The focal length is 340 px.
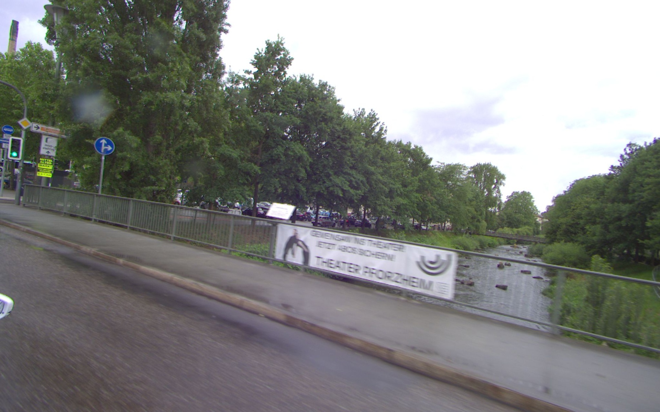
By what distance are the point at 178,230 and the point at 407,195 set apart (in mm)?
45333

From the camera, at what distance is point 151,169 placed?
1724 centimetres

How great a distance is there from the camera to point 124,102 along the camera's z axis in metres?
17.2

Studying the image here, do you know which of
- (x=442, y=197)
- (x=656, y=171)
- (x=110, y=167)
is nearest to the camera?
(x=110, y=167)

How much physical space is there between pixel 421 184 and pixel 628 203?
2740 centimetres

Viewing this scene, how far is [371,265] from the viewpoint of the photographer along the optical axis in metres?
6.61

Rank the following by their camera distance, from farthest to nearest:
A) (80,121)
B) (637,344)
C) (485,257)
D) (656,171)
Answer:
(656,171) → (80,121) → (637,344) → (485,257)

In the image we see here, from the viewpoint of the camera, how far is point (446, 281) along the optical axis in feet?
19.3

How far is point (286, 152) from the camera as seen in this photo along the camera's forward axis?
30220 mm

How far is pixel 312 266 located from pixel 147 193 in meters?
13.9

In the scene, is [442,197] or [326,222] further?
[442,197]

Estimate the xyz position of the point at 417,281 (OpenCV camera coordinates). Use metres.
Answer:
(1.55, 1.15, 6.08)

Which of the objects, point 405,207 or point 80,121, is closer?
point 80,121

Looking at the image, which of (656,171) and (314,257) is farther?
(656,171)

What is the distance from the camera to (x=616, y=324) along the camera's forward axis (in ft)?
46.9

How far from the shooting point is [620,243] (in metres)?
38.9

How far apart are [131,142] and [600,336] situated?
22.4 meters

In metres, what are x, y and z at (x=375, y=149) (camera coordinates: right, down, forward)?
(4.88, -6.94, 37.30)

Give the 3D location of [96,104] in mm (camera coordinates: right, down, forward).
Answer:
(-10824, -4910, 15615)

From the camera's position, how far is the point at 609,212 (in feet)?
123

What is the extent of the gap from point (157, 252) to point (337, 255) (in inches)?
170

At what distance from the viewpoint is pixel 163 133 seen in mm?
18841

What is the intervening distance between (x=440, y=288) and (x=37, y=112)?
35.5m
